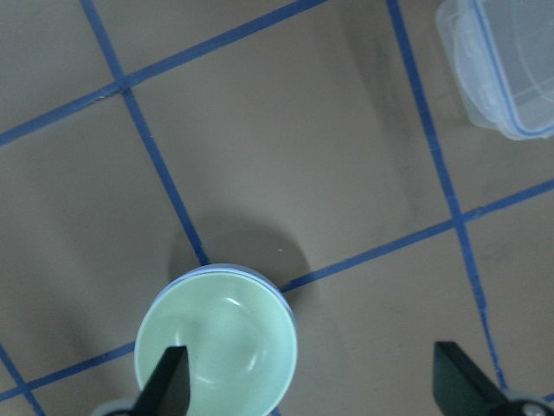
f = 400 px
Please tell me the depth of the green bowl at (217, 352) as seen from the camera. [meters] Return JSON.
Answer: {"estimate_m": 0.401}
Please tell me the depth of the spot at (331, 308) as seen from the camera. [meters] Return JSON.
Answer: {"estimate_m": 0.418}
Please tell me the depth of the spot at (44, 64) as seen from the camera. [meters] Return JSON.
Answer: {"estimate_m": 0.356}
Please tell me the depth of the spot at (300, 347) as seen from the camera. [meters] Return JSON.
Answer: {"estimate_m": 0.430}
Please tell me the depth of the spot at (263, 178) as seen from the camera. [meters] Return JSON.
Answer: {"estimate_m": 0.383}
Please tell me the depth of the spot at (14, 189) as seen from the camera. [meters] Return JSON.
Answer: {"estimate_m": 0.383}
